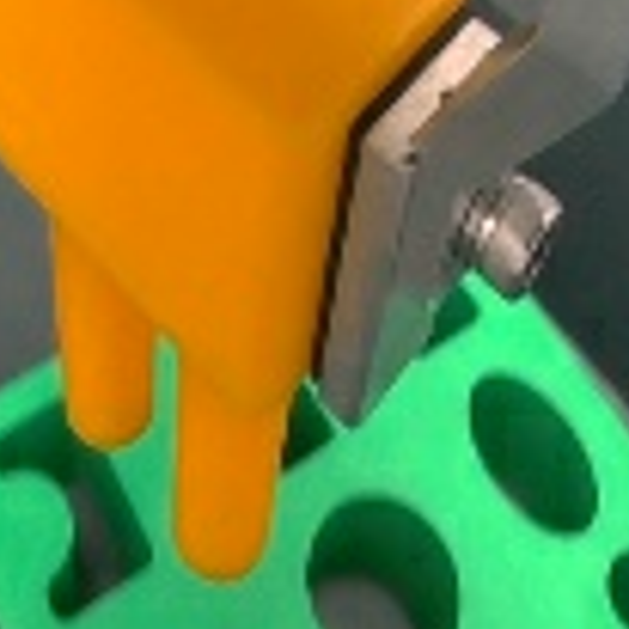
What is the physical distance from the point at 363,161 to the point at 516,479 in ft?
1.031

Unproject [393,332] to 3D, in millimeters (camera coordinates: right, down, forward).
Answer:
(10, 2, 132)

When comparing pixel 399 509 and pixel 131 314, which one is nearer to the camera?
pixel 131 314

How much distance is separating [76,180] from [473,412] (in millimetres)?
278

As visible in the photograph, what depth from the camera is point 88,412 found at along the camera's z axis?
0.191m

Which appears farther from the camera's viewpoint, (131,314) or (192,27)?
(131,314)

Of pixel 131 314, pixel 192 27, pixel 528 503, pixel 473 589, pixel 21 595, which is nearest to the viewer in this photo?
pixel 192 27

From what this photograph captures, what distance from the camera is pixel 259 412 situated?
0.466 ft

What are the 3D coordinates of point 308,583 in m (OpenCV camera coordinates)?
(-0.003, 0.077, 0.367)

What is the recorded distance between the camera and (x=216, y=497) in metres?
0.172

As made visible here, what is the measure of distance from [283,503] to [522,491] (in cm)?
12.0

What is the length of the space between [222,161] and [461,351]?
0.906 feet

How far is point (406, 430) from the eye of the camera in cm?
36.4

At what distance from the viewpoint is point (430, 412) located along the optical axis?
0.369m

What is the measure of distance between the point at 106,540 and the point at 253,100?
0.932 ft

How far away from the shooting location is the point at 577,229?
0.438 m

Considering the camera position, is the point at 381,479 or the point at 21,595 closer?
the point at 21,595

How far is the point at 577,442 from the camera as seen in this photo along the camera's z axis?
377 mm

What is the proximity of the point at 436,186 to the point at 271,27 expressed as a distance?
24mm

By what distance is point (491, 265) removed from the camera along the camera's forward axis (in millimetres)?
123

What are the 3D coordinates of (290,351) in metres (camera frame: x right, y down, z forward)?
(-0.004, 0.004, 0.134)

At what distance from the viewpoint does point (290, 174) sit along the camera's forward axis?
4.44 inches

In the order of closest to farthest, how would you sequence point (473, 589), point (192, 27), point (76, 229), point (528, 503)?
point (192, 27), point (76, 229), point (473, 589), point (528, 503)
